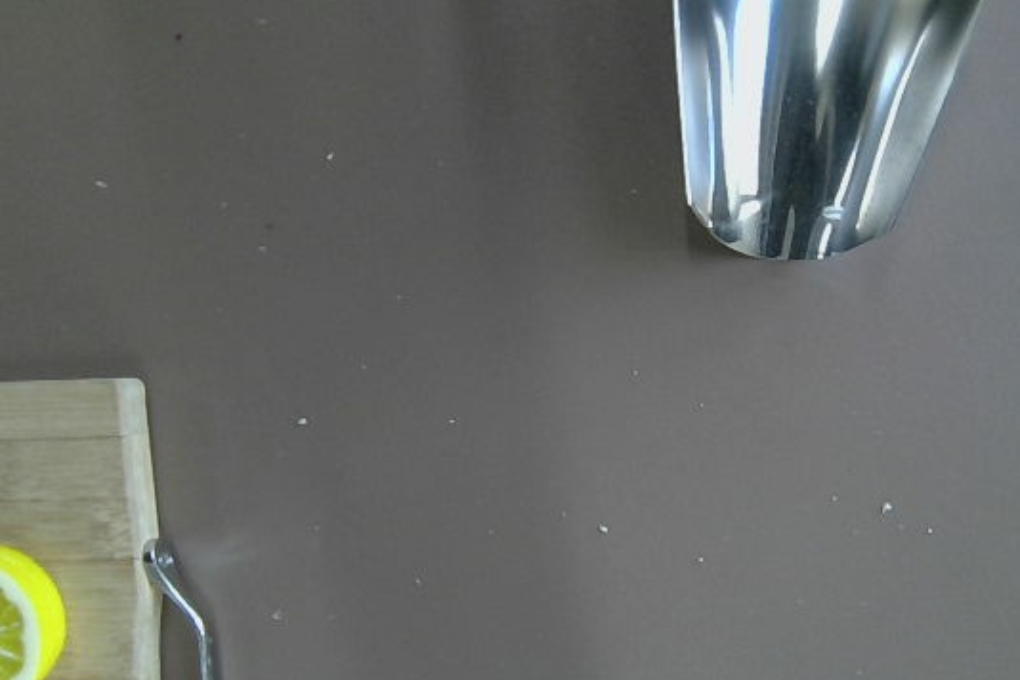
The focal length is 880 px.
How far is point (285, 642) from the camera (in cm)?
33.6
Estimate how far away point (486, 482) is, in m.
0.325
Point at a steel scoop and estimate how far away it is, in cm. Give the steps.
Position in the image: (816, 75)
Edge pixels: (680, 115), (936, 115)
Size in the image = 936 - 680 = 256 px
Real size ≈ 8.2 cm
Distance = focal length · real size / size in the image = 880 · 8.2 / 256 = 28.2 cm
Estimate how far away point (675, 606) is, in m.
0.327
